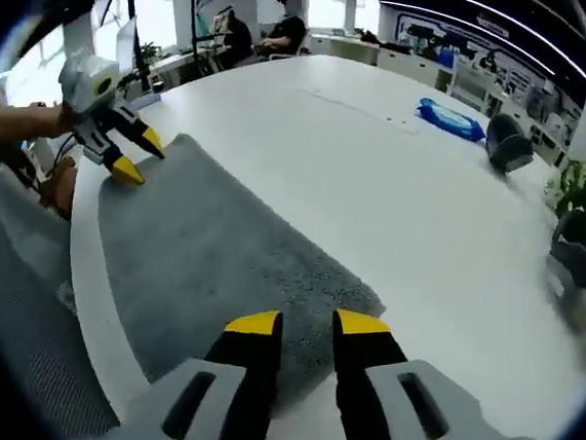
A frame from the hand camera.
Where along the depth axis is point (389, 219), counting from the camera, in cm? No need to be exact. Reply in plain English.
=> Point (389, 219) has a depth from the camera of 21 centimeters.
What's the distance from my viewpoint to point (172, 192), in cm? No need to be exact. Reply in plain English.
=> The depth of point (172, 192) is 23 centimeters.
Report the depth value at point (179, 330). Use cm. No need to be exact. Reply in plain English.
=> Point (179, 330) is at a depth of 14 centimeters.
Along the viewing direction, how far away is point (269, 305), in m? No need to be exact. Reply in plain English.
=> From where the picture was taken, point (269, 305) is about 0.16 meters away.
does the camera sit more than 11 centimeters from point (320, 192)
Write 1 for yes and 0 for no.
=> 1
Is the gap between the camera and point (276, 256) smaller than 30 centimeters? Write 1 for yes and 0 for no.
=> 1
